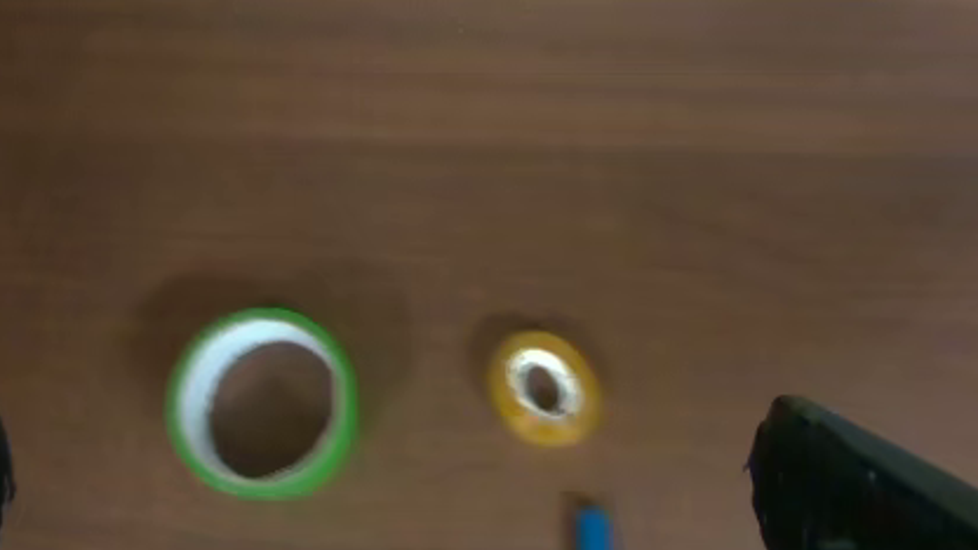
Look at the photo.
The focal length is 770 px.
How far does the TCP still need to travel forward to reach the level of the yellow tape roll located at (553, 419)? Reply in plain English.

Depth-wise, along the approach, the yellow tape roll located at (553, 419) lies in front of the fingers by 22.7 cm.

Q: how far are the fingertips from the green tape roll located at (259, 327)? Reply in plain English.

Straight-line range from the fingertips to the green tape roll located at (259, 327): 31.4 cm.

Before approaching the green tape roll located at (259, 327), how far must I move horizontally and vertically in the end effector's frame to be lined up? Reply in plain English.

To center the green tape roll located at (259, 327) on the tool axis, the gripper moves 6.7 cm to the left and 17.9 cm down.

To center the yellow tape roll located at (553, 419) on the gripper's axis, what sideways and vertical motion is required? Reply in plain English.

To center the yellow tape roll located at (553, 419) on the tool axis, the gripper moves 8.6 cm to the right and 22.2 cm down.

